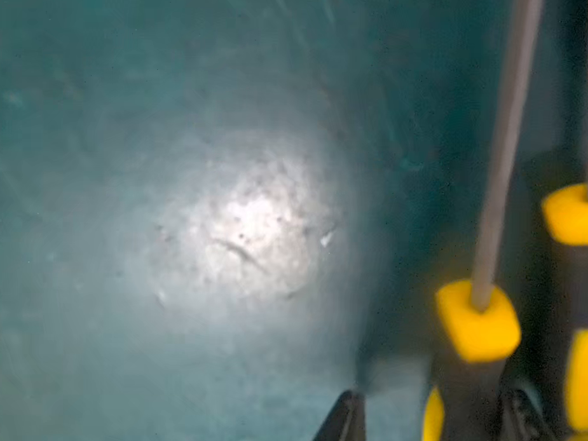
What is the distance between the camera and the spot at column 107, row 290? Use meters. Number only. 0.105
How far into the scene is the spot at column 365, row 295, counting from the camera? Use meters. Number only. 0.092
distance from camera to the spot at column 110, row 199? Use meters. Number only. 0.095
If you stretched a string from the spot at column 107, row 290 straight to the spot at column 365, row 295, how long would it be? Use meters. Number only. 0.054
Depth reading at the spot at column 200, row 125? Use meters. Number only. 0.084
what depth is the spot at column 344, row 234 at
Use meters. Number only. 0.087
